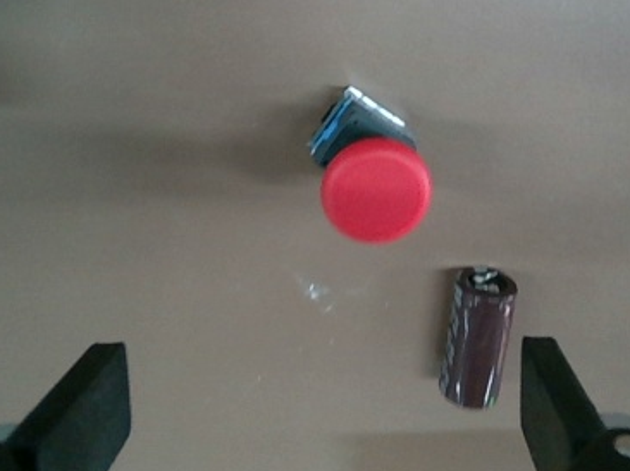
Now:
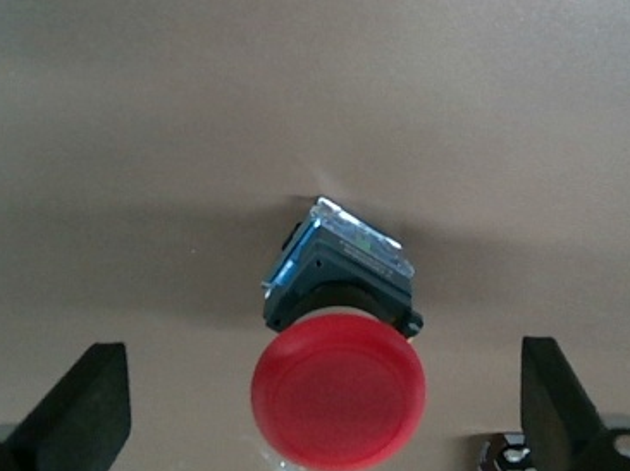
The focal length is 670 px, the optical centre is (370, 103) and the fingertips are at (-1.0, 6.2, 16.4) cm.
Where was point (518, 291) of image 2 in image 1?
[488, 161]
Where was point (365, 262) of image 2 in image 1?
[385, 124]
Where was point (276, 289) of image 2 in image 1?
[322, 143]
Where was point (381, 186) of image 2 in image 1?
[392, 81]
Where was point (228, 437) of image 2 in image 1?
[273, 265]
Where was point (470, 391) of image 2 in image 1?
[451, 233]
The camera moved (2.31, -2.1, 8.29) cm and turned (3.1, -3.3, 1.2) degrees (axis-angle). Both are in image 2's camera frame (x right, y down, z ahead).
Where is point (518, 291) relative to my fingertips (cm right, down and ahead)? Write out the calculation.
Same point in image 1: (488, 161)
Lens distortion: small
With the camera's turn undone = (488, 161) rotated by (-3.1, 3.3, -1.2) degrees = (531, 196)
Shift in y = 196 - 291 = -95 px
Pixels from centre = 196 - 103 = 93 px
Depth = (focal length * move down - pixels from centre * move ahead) / shift = (670 * (-2.1) - 93 * 8.29) / (-95) = (-1407 - 770.97) / (-95) = -2177.97 / (-95) = 22.9 cm
Right of the camera = (x - centre x) * depth / focal length = (518 - 370) * 22.9 / 670 = 5.1 cm
Down from the camera = (y - centre y) * depth / focal length = (291 - 103) * 22.9 / 670 = 6.4 cm
Offset = (right, down, depth) - fingertips = (5.1, 6.4, 22.9) - (-1.0, 6.2, 16.4) = (6.1, 0.2, 6.5) cm
Would closing now pinch that exact spot? no
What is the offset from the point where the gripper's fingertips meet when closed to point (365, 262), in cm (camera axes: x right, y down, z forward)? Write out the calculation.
Same point in image 1: (385, 124)
Lens distortion: small
With the camera's turn undone = (385, 124) rotated by (-3.1, 3.3, -1.2) degrees = (425, 160)
Shift in y = 160 - 262 = -102 px
Pixels from centre = 160 - 103 = 57 px
Depth = (focal length * move down - pixels from centre * move ahead) / shift = (670 * (-2.1) - 57 * 8.29) / (-102) = (-1407 - 472.53) / (-102) = -1879.53 / (-102) = 18.4 cm
Right of the camera = (x - centre x) * depth / focal length = (365 - 370) * 18.4 / 670 = -0.1 cm
Down from the camera = (y - centre y) * depth / focal length = (262 - 103) * 18.4 / 670 = 4.4 cm
Offset = (right, down, depth) - fingertips = (-0.1, 4.4, 18.4) - (-1.0, 6.2, 16.4) = (0.9, -1.8, 2.0) cm
Would closing now pinch that exact spot? no
